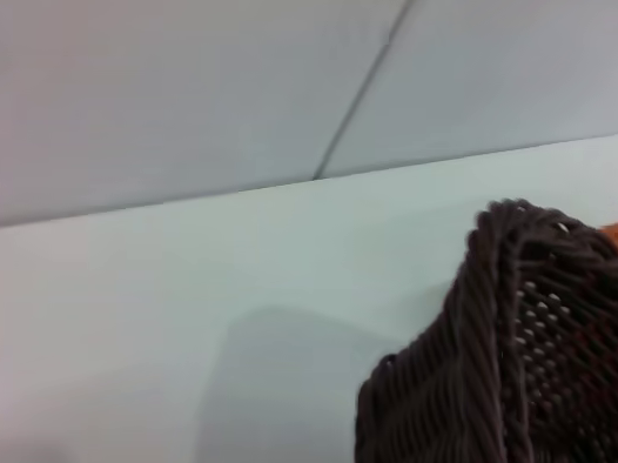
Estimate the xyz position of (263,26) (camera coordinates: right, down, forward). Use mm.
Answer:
(-24, -108, 381)

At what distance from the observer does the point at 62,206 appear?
0.428 meters

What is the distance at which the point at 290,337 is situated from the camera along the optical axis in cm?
42.7

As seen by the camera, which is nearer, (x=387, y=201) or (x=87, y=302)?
(x=87, y=302)

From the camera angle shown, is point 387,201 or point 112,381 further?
point 387,201

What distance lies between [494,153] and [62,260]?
0.392 metres

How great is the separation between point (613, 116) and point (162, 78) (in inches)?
18.83

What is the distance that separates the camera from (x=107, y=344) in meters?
0.386

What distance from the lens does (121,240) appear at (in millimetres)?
434

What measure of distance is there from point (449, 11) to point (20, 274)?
0.294 meters

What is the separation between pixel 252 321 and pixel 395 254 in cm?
13.5

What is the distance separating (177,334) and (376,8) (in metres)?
0.215

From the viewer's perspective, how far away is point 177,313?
1.354ft

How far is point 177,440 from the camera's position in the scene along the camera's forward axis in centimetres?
36.3

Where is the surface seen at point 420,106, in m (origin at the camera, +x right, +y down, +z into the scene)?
(0.080, -0.090, 0.518)

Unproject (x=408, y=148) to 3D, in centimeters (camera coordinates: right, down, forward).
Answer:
(7.7, -6.5, 56.0)

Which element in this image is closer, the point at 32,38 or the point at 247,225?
the point at 32,38

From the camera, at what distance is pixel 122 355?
38.4cm

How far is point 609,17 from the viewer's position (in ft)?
1.779

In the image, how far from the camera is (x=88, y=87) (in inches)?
14.26

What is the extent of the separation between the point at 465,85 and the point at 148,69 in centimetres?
25.1
